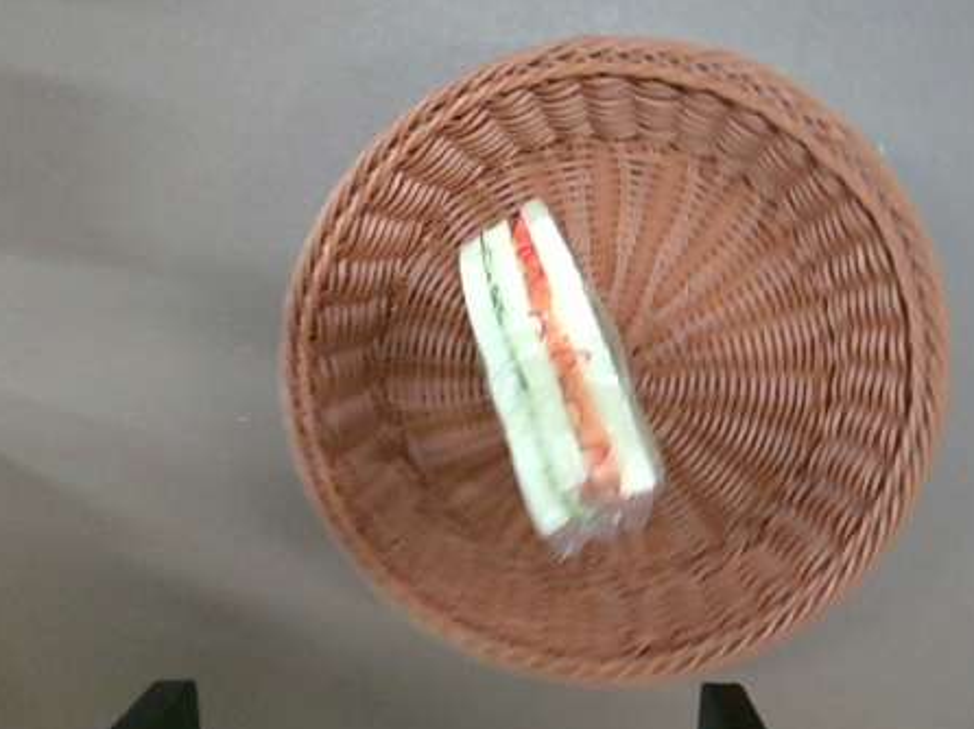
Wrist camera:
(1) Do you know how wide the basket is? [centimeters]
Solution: 28.6
